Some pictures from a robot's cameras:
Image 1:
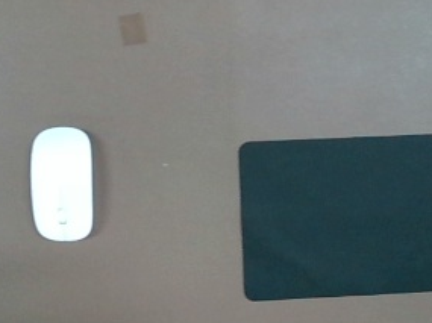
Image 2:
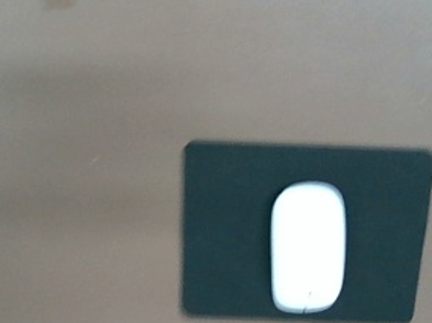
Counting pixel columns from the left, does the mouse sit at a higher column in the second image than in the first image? yes
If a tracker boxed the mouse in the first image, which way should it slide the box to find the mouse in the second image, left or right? right
